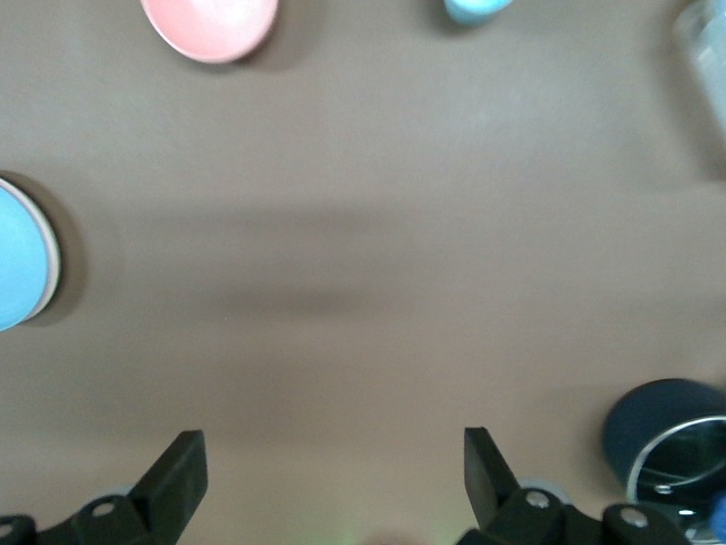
1. Which is at a greater distance from the camera, the spot at (497, 276) or the spot at (420, 502)? Use a full sentence.
From the camera's viewpoint, the farther of the spot at (497, 276) and the spot at (420, 502) is the spot at (420, 502).
2. Estimate the distance that separates the spot at (397, 332) and the blue plate seen at (14, 258). A rough figure will do. Use a full sentence.
The spot at (397, 332) and the blue plate seen at (14, 258) sit about 49 centimeters from each other.
3. How far away does the blue plate seen at (14, 258) sit from the point where this was shot? A rough figure will do. Use a full sentence.
The blue plate seen at (14, 258) appears at a camera distance of 54 centimeters.
